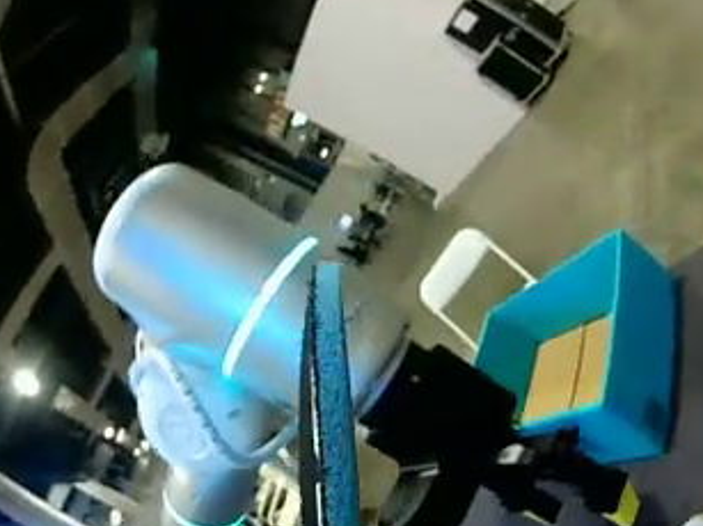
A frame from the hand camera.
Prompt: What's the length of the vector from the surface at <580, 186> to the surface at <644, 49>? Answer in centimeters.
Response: Approximately 149.7 cm.

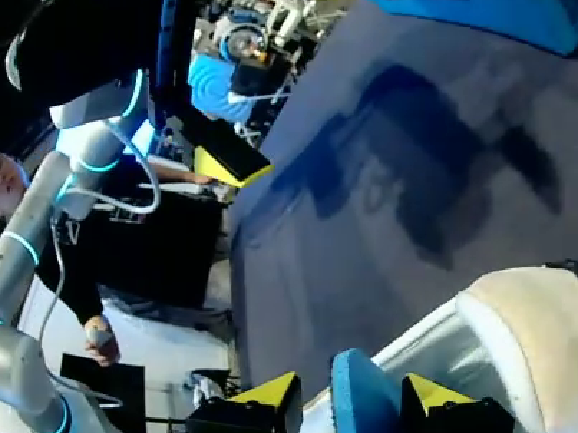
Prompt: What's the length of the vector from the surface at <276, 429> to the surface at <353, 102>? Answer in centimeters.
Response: Approximately 41.1 cm.

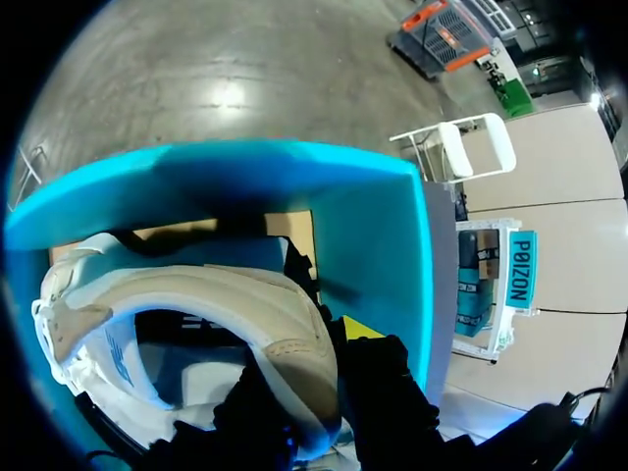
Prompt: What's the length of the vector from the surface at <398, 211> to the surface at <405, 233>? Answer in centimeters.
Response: Approximately 1.2 cm.

